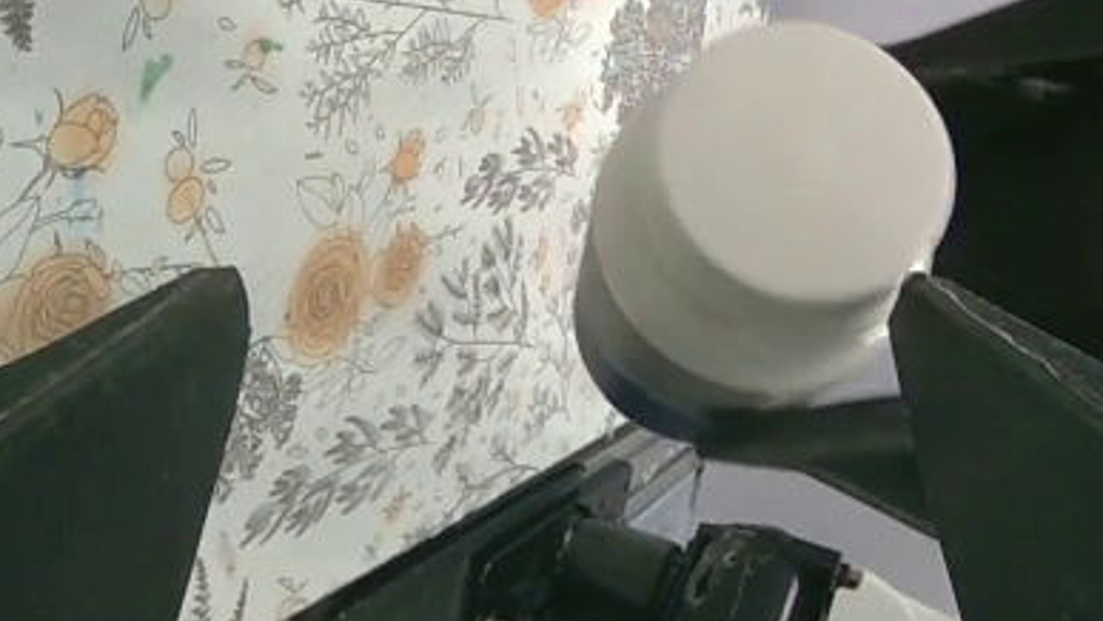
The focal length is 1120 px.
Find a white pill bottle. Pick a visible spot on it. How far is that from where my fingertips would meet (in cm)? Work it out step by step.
Where the fingertips would meet: pixel (568, 299), depth ≈ 14.9 cm
White pill bottle: pixel (776, 195), depth ≈ 14.0 cm
Forward = object depth - fingertip depth = 14.0 - 14.9 = -0.9 cm
Right of the fingertips ≈ 2.6 cm
Down from the fingertips ≈ -1.4 cm
Total distance = sqrt(forward^2 + right^2 + down^2) = sqrt((-0.9)^2 + 2.6^2 + (-1.4)^2) = 3.1 cm
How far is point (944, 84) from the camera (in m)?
0.196
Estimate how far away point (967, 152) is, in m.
0.231
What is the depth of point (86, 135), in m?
0.245
